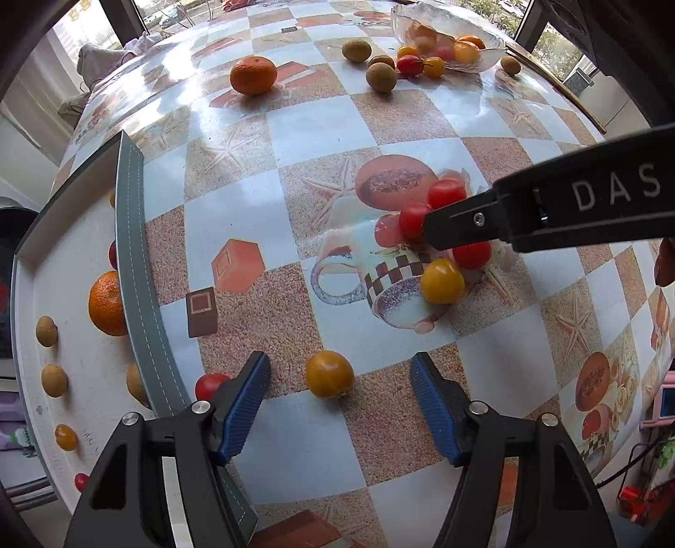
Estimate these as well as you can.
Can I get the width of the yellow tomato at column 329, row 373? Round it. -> I'd say 2 centimetres.
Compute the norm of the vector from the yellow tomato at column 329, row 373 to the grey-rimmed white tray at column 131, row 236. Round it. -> approx 14 centimetres
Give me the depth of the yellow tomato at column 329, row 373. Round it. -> Maybe 10 centimetres.
